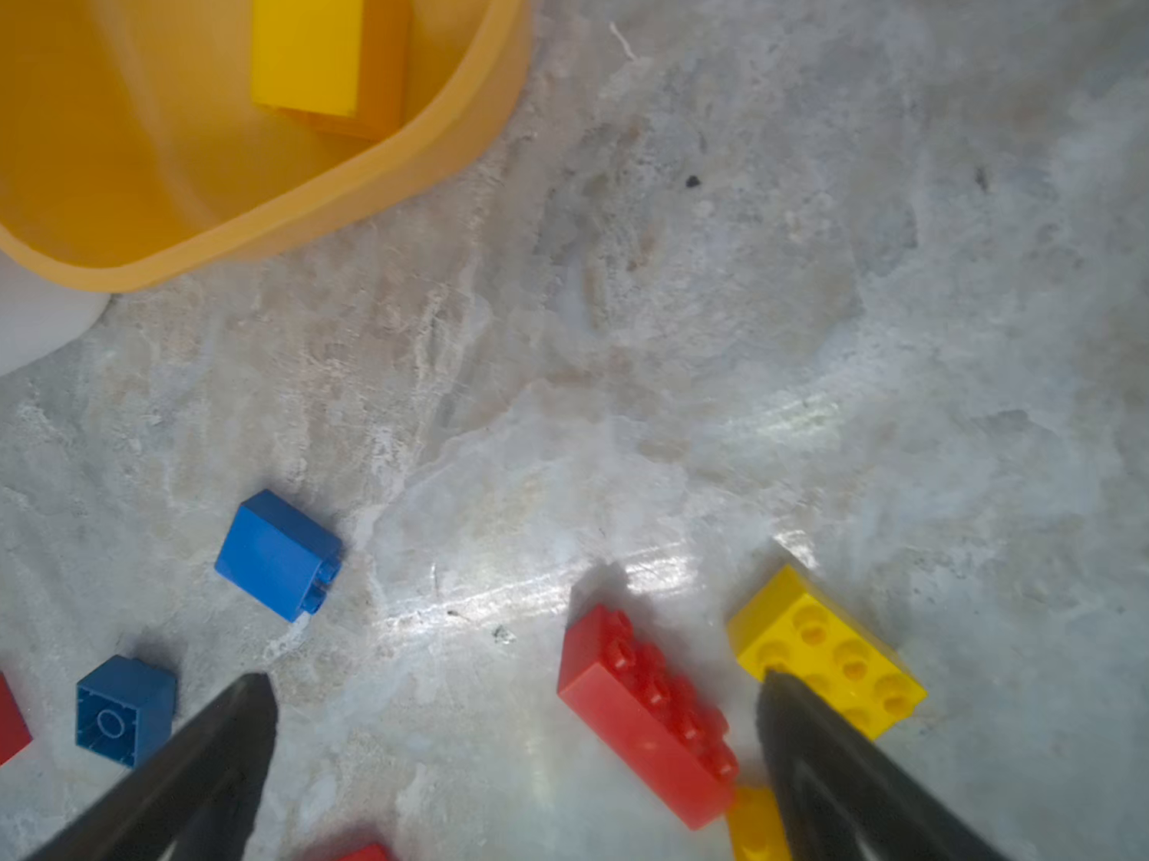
Ignore everything else; how wide is the blue brick at (282, 553)?
1.7 inches
What depth would a depth sensor at the camera report for the yellow tub at (67, 57)?
6.4 inches
How far is the yellow tub at (67, 57) away from the red lego at (635, 704)?
10.4 inches
